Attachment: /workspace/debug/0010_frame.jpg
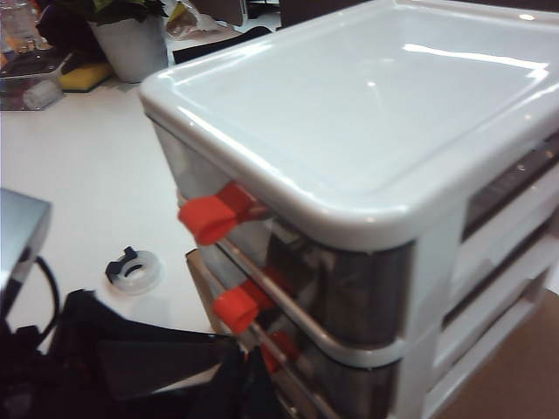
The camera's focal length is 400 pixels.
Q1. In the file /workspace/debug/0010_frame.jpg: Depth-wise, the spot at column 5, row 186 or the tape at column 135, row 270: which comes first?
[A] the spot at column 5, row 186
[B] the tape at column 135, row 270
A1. B

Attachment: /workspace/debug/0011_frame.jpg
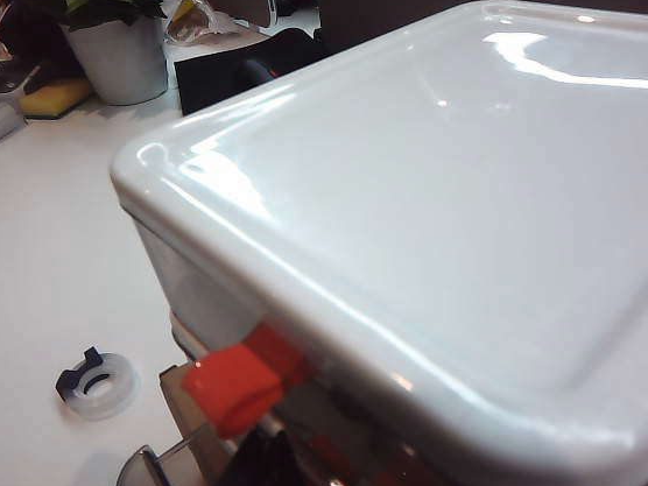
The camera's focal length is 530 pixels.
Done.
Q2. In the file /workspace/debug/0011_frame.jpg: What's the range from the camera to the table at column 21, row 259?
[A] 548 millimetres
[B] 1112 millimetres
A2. A

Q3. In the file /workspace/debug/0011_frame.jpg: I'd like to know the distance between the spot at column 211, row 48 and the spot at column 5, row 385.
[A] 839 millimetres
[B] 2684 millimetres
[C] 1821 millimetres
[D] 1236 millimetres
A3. A

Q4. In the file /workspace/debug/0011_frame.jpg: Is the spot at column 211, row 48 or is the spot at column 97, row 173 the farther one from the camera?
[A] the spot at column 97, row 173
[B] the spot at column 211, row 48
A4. B

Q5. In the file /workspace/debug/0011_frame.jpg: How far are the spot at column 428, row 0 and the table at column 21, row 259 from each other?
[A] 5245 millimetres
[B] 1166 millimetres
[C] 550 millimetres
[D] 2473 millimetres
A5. C

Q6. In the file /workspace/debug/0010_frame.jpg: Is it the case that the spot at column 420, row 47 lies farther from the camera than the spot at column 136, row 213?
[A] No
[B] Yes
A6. A

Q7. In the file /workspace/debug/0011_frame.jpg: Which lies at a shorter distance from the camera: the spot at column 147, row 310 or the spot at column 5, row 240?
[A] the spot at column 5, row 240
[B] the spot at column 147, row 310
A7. B

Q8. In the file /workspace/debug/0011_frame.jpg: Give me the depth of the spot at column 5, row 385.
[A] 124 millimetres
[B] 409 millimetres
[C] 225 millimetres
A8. B

